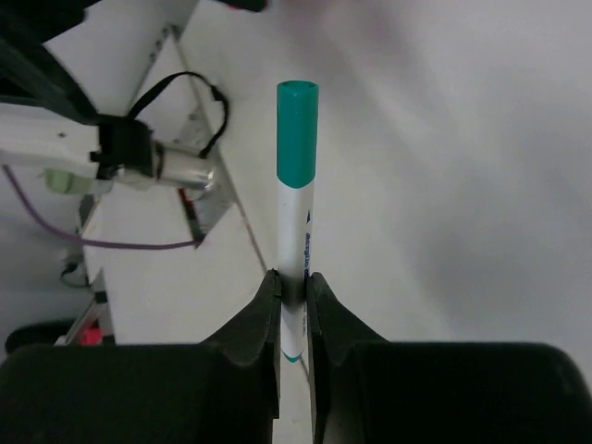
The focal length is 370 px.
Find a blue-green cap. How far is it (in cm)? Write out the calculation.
Position in the image: (297, 94)
Opposite edges: (297, 80), (297, 188)
Size in the image = 188 - 80 = 108 px
True size ≈ 3.1 cm
Distance = focal length * true size / size in the image = 370 * 3.1 / 108 = 10.6 cm
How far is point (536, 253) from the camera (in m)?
0.27
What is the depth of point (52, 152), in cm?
41.9
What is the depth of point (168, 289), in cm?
63.8
